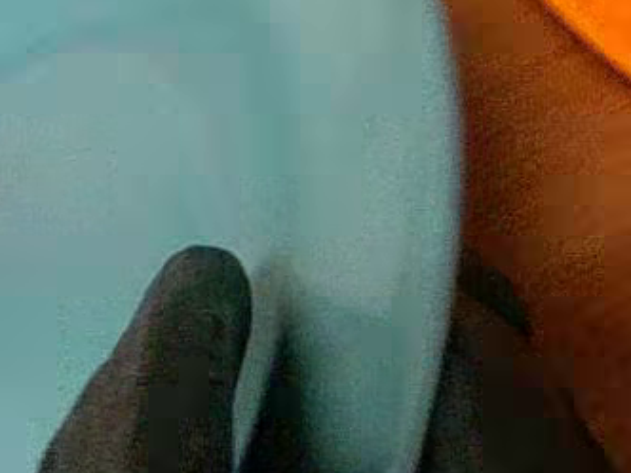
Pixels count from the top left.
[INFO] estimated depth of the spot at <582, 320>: 4.6 inches
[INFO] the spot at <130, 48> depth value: 5.9 inches
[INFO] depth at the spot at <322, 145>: 3.7 inches
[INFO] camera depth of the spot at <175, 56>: 5.5 inches
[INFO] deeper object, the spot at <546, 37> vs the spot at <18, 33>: the spot at <18, 33>
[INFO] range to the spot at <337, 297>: 3.3 inches
